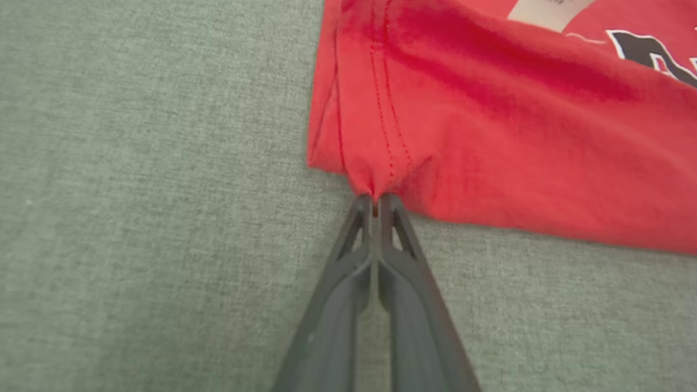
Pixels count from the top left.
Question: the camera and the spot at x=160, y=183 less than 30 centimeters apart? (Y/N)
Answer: Y

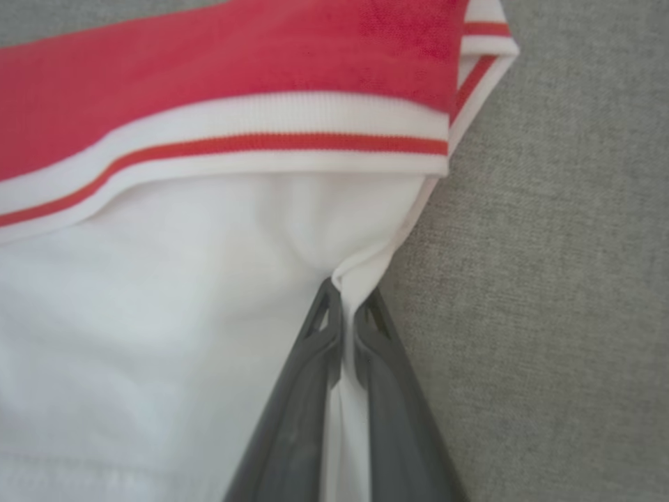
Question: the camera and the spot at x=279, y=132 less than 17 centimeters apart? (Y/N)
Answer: Y

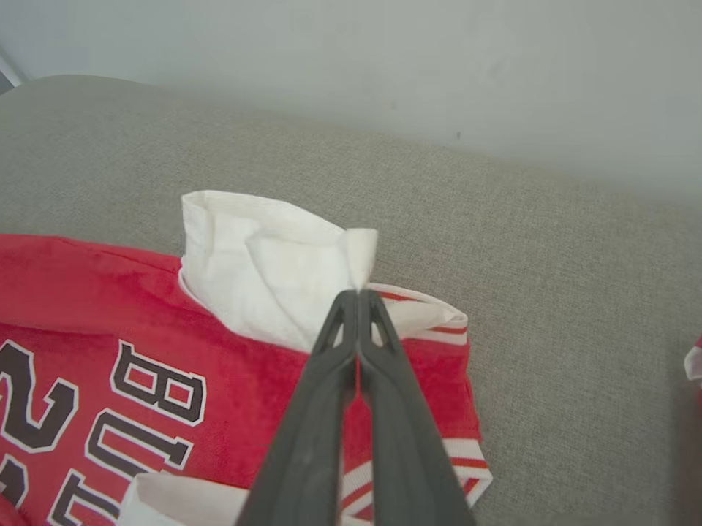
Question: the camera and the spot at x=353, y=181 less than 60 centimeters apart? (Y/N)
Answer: Y

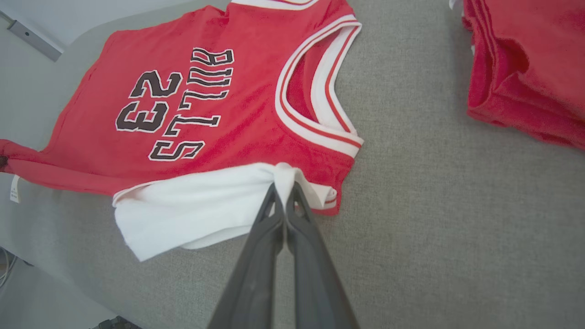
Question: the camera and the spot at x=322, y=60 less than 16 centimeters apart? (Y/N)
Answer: N

